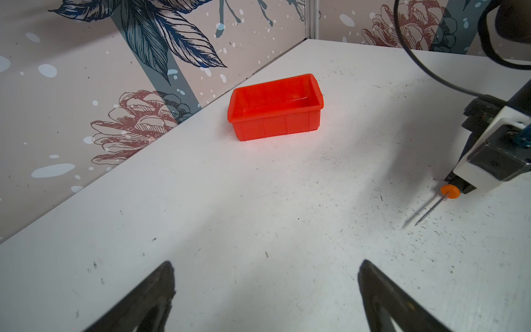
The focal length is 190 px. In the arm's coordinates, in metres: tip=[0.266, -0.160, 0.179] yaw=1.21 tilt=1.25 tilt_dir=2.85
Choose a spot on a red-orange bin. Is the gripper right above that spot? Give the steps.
Red-orange bin: pixel (274, 100)
Spot straight below the gripper: (292, 319)
Offset right in the image ≈ 0.006 m (as if seen from straight overhead; perspective puts the point's pixel left of the landing spot)
Offset up in the image ≈ 0.418 m
Image right, in the arm's axes = (cos(yaw), sin(yaw)) = (cos(1.21), sin(1.21)) = (0.353, 0.936)
Image up, in the arm's axes = (-sin(yaw), cos(yaw)) = (-0.936, 0.353)
Move = offset right × image right + offset up × image up = 0.006 × (0.353, 0.936) + 0.418 × (-0.936, 0.353) = (-0.389, 0.153) m
Target = tip + move = (0.266, -0.160) + (-0.389, 0.153) = (-0.123, -0.007) m
Length of the move = √((-0.389)² + 0.153²) = 0.418 m
Lined up (within 0.02 m)? 0.418 ≥ 0.02, so no
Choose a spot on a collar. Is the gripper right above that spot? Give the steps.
Collar: pixel (450, 191)
Spot straight below the gripper: (292, 319)
Offset right in the image ≈ 0.228 m
Offset up in the image ≈ 0.117 m
Image right, in the arm's axes = (cos(yaw), sin(yaw)) = (cos(1.21), sin(1.21)) = (0.353, 0.936)
Image up, in the arm's axes = (-sin(yaw), cos(yaw)) = (-0.936, 0.353)
Move = offset right × image right + offset up × image up = 0.228 × (0.353, 0.936) + 0.117 × (-0.936, 0.353) = (-0.029, 0.255) m
Target = tip + move = (0.266, -0.160) + (-0.029, 0.255) = (0.237, 0.095) m
Length of the move = √((-0.029)² + 0.255²) = 0.257 m
Lined up (within 0.02 m)? 0.257 ≥ 0.02, so no
